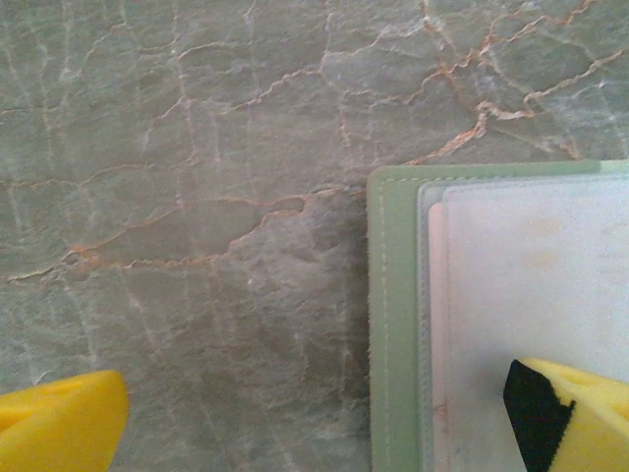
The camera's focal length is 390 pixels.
[request] Tell me if the card holder @ <393, 324> is further right than the fingers.
[reply] Yes.
[request] Before grasping the pale mauve-grey credit cards @ <531, 285>, does the gripper need to go left?
[reply] No.
[request] Along the approach axis only, how far from the fingertips to the pale mauve-grey credit cards @ <531, 285>? Roughly is fine.
[reply] Approx. 1cm.
[request] Compute the up-down displacement of the pale mauve-grey credit cards @ <531, 285> from the gripper's pointing axis in the tool frame. Roughly is fine.
[reply] 2cm up.
